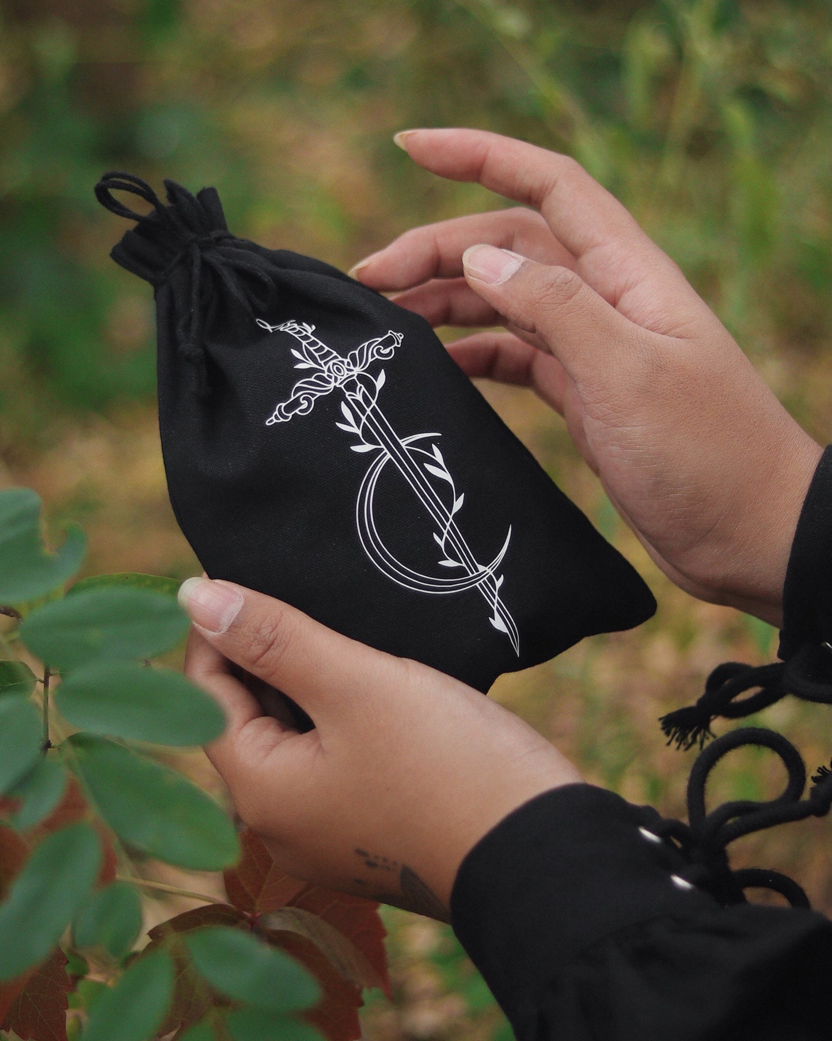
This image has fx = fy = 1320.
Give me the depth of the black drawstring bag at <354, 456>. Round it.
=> 0.43 metres
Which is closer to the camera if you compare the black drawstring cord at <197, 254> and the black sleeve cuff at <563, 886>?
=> the black sleeve cuff
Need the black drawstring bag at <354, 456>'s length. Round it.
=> 0.22 metres
